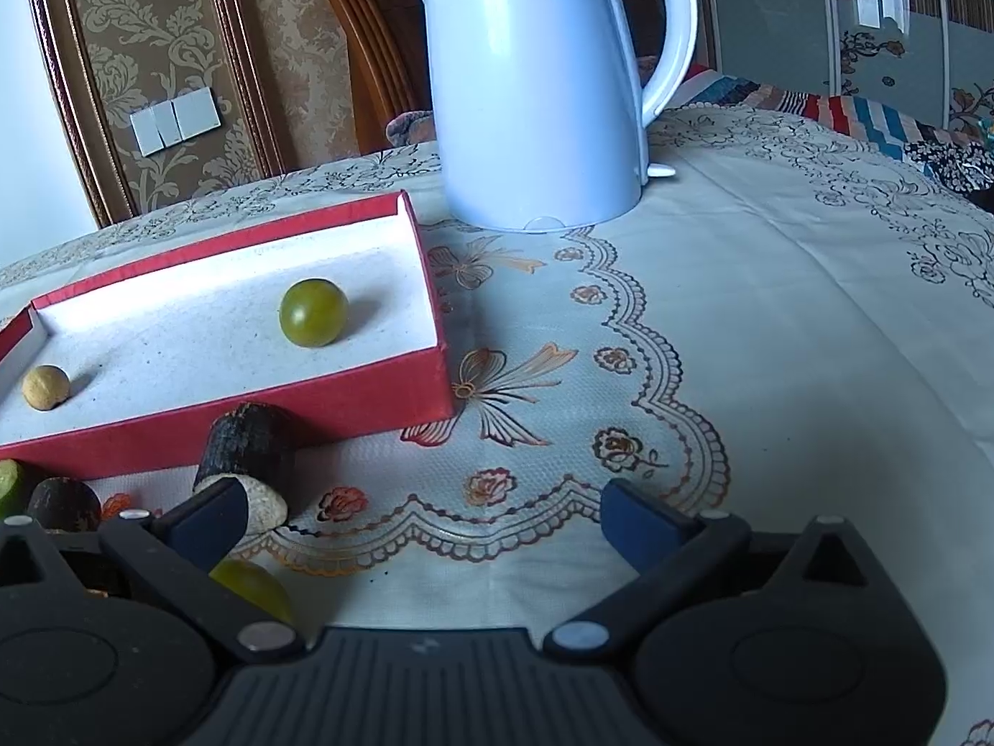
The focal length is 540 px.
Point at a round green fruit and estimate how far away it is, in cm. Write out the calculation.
Location: (314, 307)
Edges: (313, 278), (313, 347)
Span in the image = 347 - 278 = 69 px
Physical span ≈ 3.3 cm
Distance from the camera = focal length · physical span / span in the image = 540 · 3.3 / 69 = 25.8 cm
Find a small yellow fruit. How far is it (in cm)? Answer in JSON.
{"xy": [46, 388], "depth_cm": 26.4}
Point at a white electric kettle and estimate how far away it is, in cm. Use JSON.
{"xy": [541, 106], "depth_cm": 31.0}
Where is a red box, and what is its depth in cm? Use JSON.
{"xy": [158, 352], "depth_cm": 30.2}
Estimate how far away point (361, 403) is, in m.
0.200
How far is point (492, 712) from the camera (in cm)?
4.4
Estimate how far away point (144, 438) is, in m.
0.198
